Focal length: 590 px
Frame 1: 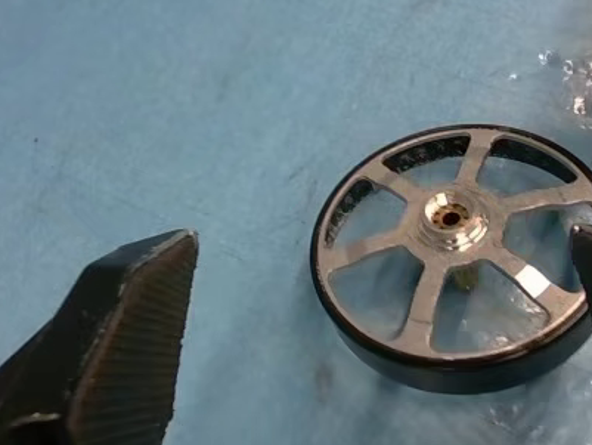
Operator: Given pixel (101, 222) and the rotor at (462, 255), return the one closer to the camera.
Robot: The rotor at (462, 255)
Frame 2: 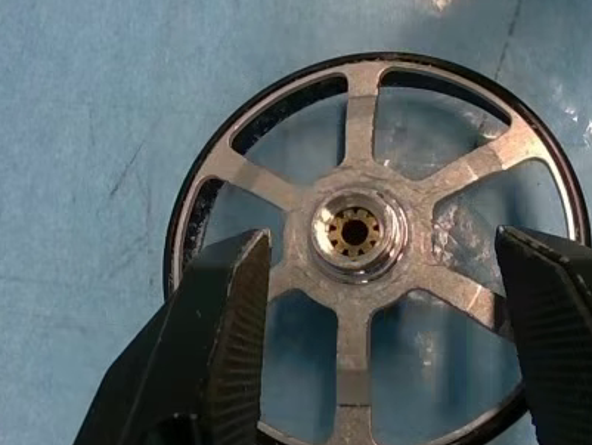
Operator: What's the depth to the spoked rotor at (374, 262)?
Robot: 4.5 inches
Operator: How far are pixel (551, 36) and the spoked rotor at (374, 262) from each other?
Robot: 3.5 inches
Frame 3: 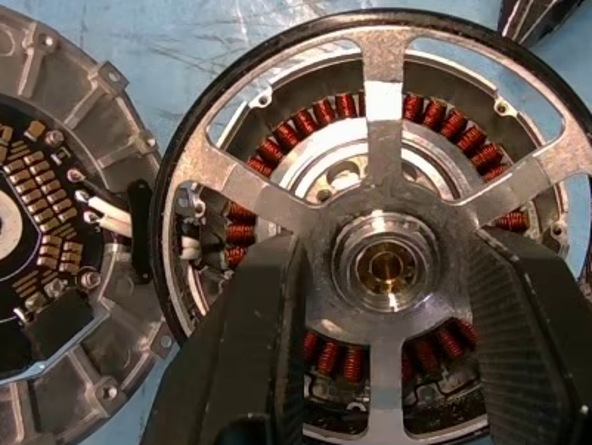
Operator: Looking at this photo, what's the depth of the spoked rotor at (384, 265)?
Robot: 4.0 inches
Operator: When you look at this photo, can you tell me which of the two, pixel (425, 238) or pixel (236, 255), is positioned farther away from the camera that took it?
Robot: Pixel (236, 255)
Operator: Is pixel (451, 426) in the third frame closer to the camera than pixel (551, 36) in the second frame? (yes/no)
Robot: Yes
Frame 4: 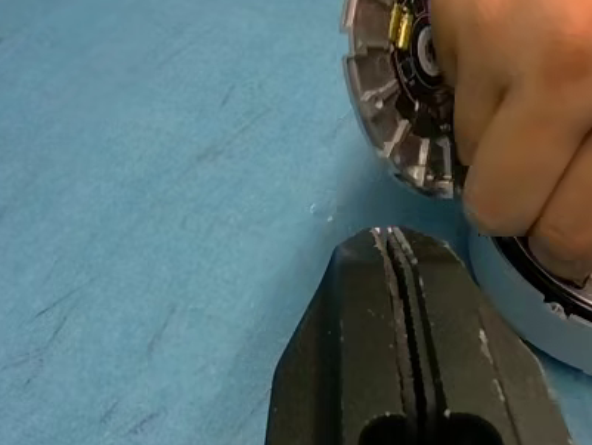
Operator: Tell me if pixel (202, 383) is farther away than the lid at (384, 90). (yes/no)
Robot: Yes
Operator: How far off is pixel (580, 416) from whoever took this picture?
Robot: 7.4 inches
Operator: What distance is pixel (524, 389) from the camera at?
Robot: 2.5 inches
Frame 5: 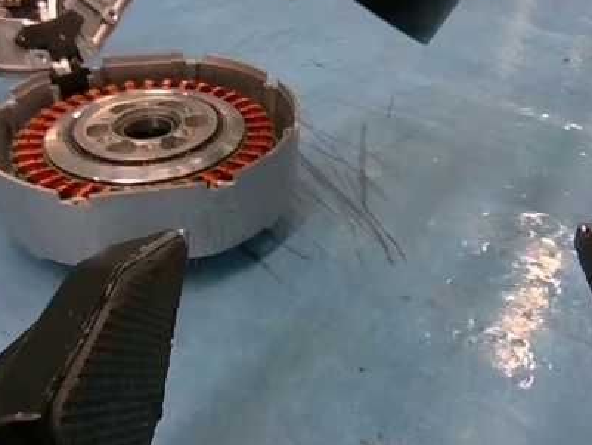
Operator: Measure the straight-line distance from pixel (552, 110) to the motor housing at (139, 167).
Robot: 8.8 inches
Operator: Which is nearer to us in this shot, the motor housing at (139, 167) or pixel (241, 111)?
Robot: The motor housing at (139, 167)
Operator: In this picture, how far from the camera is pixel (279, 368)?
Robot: 6.6 inches
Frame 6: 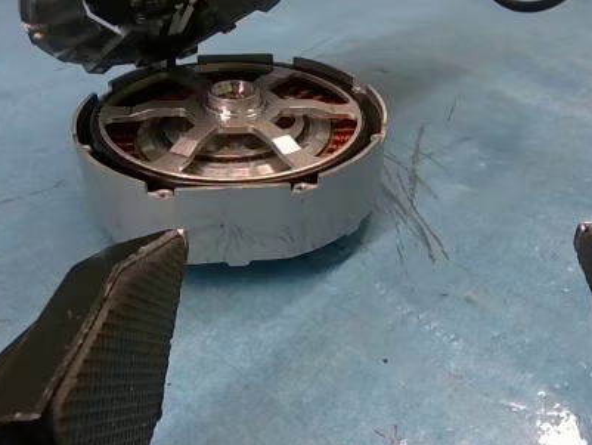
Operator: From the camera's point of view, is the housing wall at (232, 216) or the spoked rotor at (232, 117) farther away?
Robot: The spoked rotor
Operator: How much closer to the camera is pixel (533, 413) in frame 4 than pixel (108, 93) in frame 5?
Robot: 6.5 inches
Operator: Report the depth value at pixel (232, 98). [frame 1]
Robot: 9.5 inches
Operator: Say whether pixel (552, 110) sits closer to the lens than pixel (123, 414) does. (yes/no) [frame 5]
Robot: No
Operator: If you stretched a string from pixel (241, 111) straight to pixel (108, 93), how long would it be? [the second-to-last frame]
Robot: 2.1 inches
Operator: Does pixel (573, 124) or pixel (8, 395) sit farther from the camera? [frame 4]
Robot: Pixel (8, 395)
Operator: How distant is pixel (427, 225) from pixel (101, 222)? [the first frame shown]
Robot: 5.4 inches
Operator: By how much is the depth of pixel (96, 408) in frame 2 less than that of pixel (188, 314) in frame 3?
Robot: 2.1 inches
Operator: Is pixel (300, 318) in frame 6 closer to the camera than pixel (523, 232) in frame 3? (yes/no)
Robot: No
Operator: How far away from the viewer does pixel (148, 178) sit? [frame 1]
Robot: 9.3 inches
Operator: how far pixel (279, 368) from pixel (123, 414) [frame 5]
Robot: 3.6 inches
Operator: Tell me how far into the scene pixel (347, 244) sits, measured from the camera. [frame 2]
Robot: 4.5 inches
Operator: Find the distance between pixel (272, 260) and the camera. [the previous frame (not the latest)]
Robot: 7.9 inches
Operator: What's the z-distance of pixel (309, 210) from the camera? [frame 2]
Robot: 4.6 inches
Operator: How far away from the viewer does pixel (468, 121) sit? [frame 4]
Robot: 5.5 inches
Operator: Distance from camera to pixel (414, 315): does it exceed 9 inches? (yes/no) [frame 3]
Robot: No
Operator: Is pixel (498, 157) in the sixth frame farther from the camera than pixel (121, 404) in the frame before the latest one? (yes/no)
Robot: Yes
